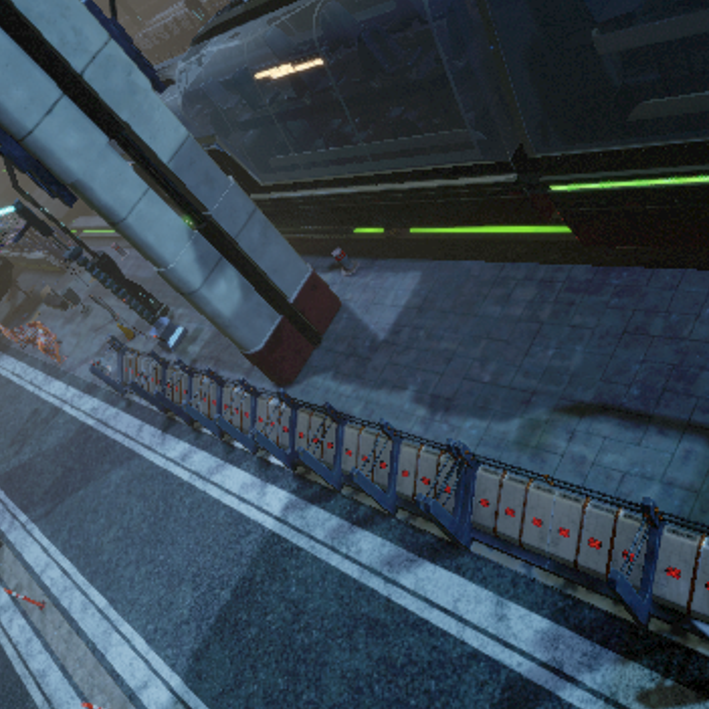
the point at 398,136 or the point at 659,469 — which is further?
the point at 398,136

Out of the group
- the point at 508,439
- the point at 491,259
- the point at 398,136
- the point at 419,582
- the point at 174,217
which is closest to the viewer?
the point at 419,582

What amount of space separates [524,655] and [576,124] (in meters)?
7.52

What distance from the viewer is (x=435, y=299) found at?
40.5 feet

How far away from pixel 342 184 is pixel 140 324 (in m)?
8.77

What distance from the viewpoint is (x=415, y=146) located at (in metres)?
11.1

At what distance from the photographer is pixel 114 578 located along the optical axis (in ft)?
40.9

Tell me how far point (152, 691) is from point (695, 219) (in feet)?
35.8

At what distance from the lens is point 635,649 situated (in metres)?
7.32

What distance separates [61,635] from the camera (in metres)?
12.3

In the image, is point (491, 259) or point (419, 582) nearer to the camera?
point (419, 582)

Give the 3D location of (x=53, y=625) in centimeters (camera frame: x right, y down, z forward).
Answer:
(-628, 563, 1259)

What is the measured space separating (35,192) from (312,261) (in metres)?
33.3

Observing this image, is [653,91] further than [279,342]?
No

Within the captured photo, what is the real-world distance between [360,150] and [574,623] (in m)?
8.34

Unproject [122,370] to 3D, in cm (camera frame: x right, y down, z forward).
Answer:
(-615, 43, 1635)

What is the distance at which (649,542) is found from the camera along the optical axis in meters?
7.20

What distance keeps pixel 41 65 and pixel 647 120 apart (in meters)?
8.46

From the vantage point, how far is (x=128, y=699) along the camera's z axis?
1043 cm

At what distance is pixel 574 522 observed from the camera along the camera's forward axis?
786 centimetres

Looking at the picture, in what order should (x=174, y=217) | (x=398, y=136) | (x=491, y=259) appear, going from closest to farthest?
(x=174, y=217) < (x=398, y=136) < (x=491, y=259)

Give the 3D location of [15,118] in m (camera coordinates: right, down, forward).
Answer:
(-4.80, -3.32, 8.72)

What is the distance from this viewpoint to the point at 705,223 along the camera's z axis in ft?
30.8
